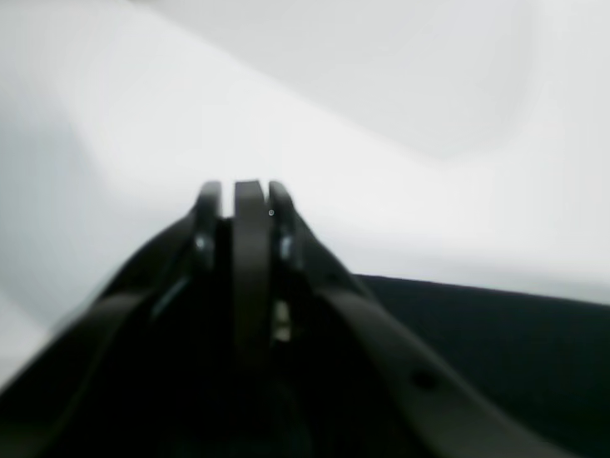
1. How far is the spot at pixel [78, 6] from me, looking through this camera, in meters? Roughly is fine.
0.19 m
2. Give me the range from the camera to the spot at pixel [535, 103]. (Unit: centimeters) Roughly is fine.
23 cm
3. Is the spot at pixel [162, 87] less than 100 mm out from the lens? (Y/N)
N
